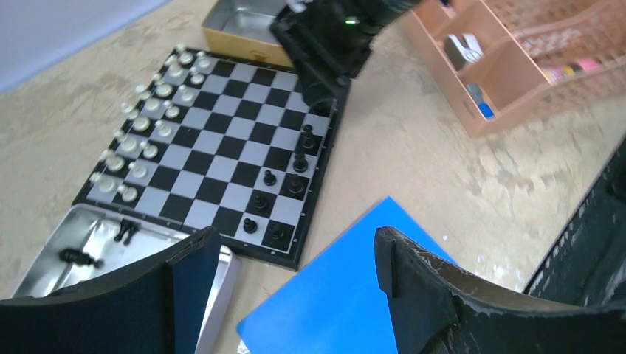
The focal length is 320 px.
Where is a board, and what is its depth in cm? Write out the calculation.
Location: (233, 138)
Endpoints: (124, 121), (323, 178)
Size in pixels = sqrt((323 - 124)**2 + (178 - 121)**2) = 207 px
Actual size ~ 28.2 cm
Depth = focal length * actual size / size in pixels = 320 * 28.2 / 207 = 43.6 cm
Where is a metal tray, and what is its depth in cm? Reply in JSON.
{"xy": [88, 228], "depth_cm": 36.8}
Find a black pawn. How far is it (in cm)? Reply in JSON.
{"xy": [249, 223], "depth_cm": 35.3}
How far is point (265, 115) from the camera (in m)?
0.432
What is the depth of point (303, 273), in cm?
34.8
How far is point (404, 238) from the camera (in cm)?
12.2
